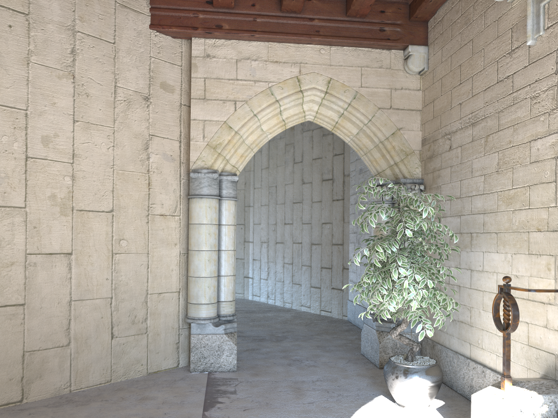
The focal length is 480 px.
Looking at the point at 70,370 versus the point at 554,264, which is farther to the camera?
the point at 70,370

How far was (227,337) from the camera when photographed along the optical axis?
13.8 ft

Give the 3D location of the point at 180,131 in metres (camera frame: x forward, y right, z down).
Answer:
(4.34, -0.88, -0.90)

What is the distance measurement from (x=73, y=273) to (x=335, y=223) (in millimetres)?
4366

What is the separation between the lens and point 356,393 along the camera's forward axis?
365cm

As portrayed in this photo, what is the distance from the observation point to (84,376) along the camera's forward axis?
367cm

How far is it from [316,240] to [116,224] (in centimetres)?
419

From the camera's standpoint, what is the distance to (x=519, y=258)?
2994mm

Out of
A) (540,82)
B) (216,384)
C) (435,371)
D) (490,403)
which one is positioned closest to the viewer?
(490,403)

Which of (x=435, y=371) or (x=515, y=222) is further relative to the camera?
(x=435, y=371)

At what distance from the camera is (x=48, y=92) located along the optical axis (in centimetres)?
347

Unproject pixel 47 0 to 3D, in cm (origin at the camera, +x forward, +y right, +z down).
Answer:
(346, -166, -166)

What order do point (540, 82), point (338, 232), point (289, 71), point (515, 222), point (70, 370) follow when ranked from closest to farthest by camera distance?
point (540, 82) → point (515, 222) → point (70, 370) → point (289, 71) → point (338, 232)

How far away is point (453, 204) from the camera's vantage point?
3860 mm

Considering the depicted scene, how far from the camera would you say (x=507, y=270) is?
3112 millimetres

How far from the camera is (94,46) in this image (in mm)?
3730

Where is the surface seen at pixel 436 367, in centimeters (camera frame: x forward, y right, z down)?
(332, 109, 93)

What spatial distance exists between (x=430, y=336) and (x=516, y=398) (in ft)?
1.97

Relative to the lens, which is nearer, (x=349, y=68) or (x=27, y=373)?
(x=27, y=373)

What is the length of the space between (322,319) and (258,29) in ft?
13.9

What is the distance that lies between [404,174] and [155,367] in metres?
2.82

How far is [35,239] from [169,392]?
1473 mm

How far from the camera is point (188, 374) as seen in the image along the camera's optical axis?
4.10m
